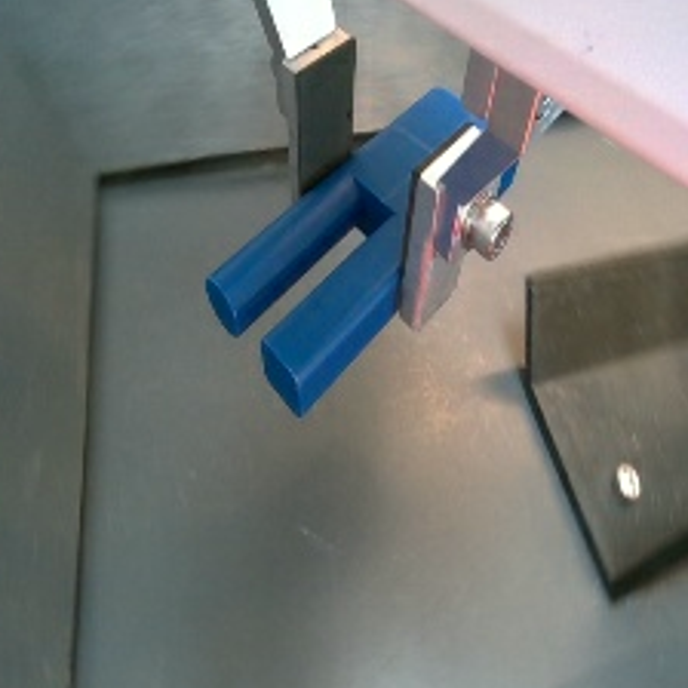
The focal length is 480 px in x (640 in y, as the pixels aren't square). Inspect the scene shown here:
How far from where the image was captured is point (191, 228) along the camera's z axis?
0.27 meters

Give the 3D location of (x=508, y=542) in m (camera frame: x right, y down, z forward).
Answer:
(0.070, 0.064, 0.207)

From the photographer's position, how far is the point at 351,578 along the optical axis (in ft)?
0.64

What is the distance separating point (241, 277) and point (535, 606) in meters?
0.16

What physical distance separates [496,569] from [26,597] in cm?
17.7

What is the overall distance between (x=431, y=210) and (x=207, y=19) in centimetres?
22.5

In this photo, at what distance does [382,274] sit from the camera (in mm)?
128

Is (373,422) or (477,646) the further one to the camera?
(373,422)

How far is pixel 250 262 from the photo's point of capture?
0.426ft

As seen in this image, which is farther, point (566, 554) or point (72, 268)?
point (72, 268)

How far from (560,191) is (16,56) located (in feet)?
1.06

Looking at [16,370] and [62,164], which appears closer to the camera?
[16,370]

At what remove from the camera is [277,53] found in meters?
0.12

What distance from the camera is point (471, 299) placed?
263 mm

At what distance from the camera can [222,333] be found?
0.24m

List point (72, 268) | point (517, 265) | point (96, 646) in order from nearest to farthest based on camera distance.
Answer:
point (96, 646) < point (72, 268) < point (517, 265)

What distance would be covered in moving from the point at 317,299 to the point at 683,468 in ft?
0.64

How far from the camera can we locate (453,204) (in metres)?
0.10

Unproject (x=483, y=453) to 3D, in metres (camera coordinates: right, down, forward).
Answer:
(0.065, 0.038, 0.224)

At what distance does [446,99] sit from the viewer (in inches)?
6.51

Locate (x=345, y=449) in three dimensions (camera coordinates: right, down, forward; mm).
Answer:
(1, 36, 219)

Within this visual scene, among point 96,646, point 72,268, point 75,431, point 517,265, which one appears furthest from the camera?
point 517,265

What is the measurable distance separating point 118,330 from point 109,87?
108mm
